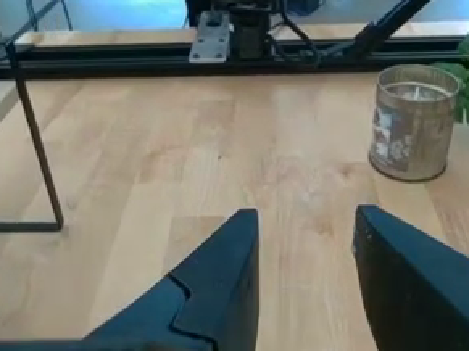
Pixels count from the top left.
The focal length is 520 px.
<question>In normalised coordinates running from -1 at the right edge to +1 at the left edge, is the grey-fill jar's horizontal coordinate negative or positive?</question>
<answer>negative</answer>
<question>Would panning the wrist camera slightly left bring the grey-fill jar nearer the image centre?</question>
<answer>no</answer>
